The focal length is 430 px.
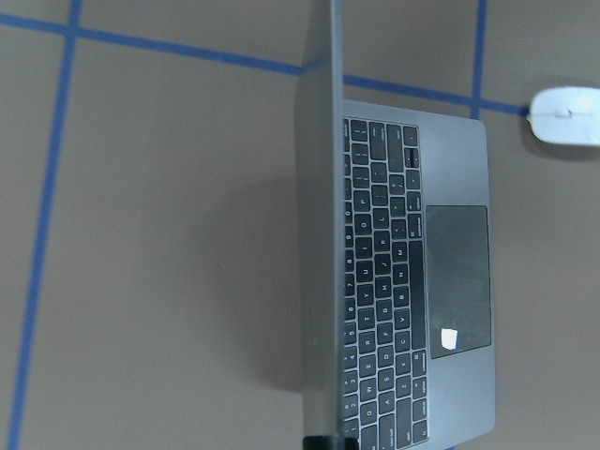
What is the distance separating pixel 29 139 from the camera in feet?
1.276

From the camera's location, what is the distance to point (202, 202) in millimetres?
406

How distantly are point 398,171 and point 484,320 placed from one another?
6.74 inches

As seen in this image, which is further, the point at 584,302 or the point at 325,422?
the point at 584,302

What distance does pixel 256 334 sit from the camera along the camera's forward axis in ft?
1.327

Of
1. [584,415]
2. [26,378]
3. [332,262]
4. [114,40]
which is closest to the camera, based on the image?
[332,262]

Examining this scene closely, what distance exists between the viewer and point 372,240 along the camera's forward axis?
357 millimetres

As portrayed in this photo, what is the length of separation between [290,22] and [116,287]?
0.301 meters

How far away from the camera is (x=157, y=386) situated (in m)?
0.389

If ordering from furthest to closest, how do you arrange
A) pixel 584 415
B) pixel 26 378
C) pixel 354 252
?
1. pixel 584 415
2. pixel 26 378
3. pixel 354 252

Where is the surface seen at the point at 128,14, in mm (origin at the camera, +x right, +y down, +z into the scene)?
(-160, -198, 405)

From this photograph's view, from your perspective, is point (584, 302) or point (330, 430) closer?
point (330, 430)

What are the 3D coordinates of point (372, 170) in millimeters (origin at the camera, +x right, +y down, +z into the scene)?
(59, -46, 356)

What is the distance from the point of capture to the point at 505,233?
445 millimetres

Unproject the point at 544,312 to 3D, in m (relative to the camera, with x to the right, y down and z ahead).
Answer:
(0.250, 0.088, 0.445)

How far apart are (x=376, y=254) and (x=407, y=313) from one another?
0.197 feet

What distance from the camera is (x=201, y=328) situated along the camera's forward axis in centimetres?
39.8

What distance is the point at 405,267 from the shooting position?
372mm

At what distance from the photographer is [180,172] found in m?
0.405

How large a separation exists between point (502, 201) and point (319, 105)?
33.8 cm

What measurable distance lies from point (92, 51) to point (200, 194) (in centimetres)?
16.5

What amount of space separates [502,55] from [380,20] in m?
0.137
